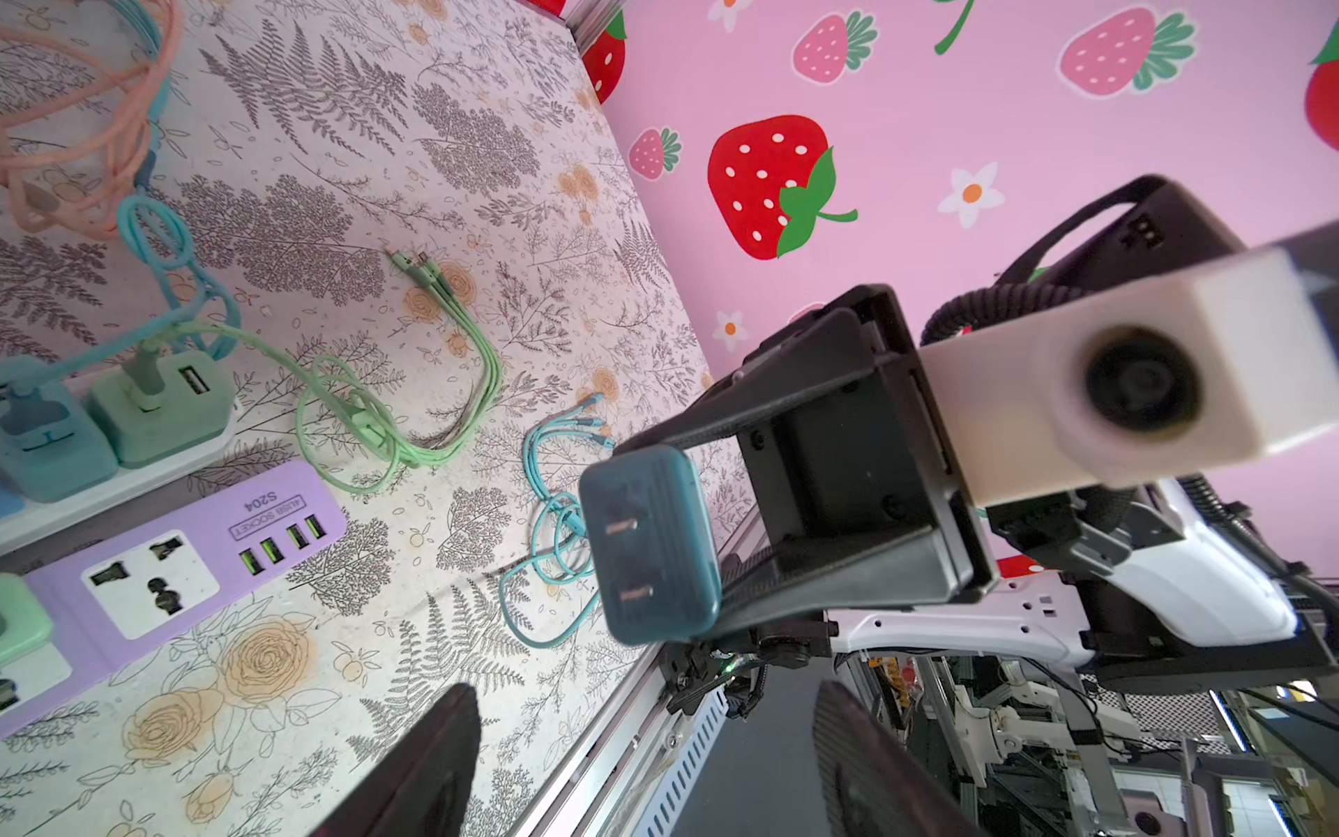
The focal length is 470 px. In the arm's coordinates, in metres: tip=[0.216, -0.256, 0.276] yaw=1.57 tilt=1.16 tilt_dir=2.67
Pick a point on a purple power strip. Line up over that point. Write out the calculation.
Purple power strip: at (137, 588)
Going straight down, the gripper lands at: (286, 710)
Error right in the image ≈ -0.077 m
Error up in the image ≈ 0.045 m
Image right, in the arm's axes = (cos(yaw), sin(yaw)) = (cos(1.57), sin(1.57)) = (0.001, 1.000)
Image up, in the arm's axes = (-sin(yaw), cos(yaw)) = (-1.000, 0.001)
Move = error right × image right + error up × image up = -0.077 × (0.001, 1.000) + 0.045 × (-1.000, 0.001) = (-0.045, -0.077) m
Goal = tip + move = (0.216, -0.256) + (-0.045, -0.077) = (0.171, -0.333) m
Distance to move = √((-0.045)² + (-0.077)²) = 0.089 m
Lined up to begin with (within 0.02 m)? 0.089 ≥ 0.02, so no
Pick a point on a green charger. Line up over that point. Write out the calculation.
Green charger: at (160, 405)
Going straight down, the gripper lands at: (286, 710)
Error right in the image ≈ -0.094 m
Error up in the image ≈ 0.105 m
Image right, in the arm's axes = (cos(yaw), sin(yaw)) = (cos(1.57), sin(1.57)) = (0.001, 1.000)
Image up, in the arm's axes = (-sin(yaw), cos(yaw)) = (-1.000, 0.001)
Move = error right × image right + error up × image up = -0.094 × (0.001, 1.000) + 0.105 × (-1.000, 0.001) = (-0.105, -0.094) m
Goal = tip + move = (0.216, -0.256) + (-0.105, -0.094) = (0.111, -0.350) m
Distance to move = √((-0.105)² + (-0.094)²) = 0.141 m
Lined up to begin with (within 0.02 m)? 0.141 ≥ 0.02, so no
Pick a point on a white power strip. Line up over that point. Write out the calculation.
White power strip: at (132, 486)
Going straight down, the gripper lands at: (286, 710)
Error right in the image ≈ -0.093 m
Error up in the image ≈ 0.085 m
Image right, in the arm's axes = (cos(yaw), sin(yaw)) = (cos(1.57), sin(1.57)) = (0.001, 1.000)
Image up, in the arm's axes = (-sin(yaw), cos(yaw)) = (-1.000, 0.001)
Move = error right × image right + error up × image up = -0.093 × (0.001, 1.000) + 0.085 × (-1.000, 0.001) = (-0.085, -0.093) m
Goal = tip + move = (0.216, -0.256) + (-0.085, -0.093) = (0.131, -0.349) m
Distance to move = √((-0.085)² + (-0.093)²) = 0.126 m
Lined up to begin with (within 0.02 m)? 0.126 ≥ 0.02, so no
